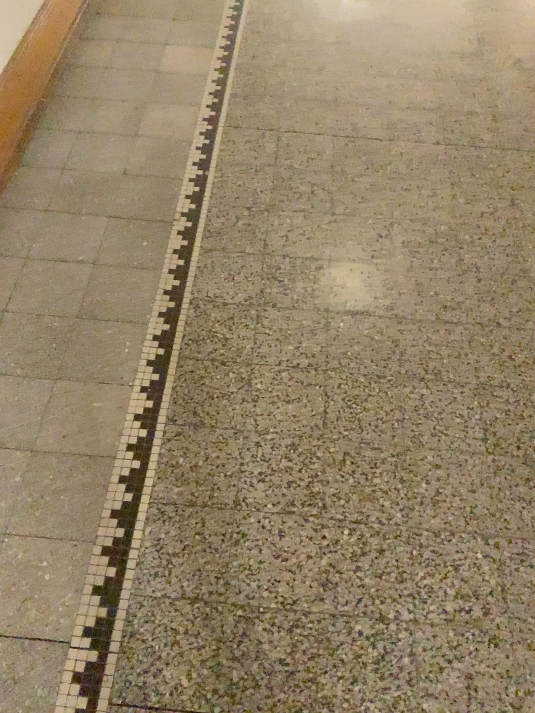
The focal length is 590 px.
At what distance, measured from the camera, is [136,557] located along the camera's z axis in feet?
4.25

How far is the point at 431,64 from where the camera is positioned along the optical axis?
244 cm

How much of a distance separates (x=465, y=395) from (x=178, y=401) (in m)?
0.75

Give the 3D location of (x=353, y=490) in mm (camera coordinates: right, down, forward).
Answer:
(208, 335, 1398)

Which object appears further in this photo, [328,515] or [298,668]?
[328,515]

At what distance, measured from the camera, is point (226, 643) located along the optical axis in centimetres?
121

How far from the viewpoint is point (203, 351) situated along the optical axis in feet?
5.27

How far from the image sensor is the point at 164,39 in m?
2.46

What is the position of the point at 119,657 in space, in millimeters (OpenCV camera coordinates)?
(-295, 621, 1187)

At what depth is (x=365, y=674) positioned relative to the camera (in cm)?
118

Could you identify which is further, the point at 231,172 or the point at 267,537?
the point at 231,172

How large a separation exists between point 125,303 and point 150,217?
353 mm

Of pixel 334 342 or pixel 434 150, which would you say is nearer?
pixel 334 342

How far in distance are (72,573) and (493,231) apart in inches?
61.9

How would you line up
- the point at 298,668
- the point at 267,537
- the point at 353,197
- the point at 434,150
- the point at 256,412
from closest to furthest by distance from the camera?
the point at 298,668 < the point at 267,537 < the point at 256,412 < the point at 353,197 < the point at 434,150

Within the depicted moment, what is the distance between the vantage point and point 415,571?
1.30 metres

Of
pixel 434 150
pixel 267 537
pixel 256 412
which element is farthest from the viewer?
pixel 434 150

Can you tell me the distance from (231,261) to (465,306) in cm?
71

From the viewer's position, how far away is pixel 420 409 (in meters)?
1.52

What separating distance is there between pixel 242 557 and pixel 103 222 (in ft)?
3.70

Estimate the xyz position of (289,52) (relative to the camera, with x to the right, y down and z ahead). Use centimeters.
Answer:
(10, -123, 245)

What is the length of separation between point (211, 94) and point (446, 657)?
2.02m

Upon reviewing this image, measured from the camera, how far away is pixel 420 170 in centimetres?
207
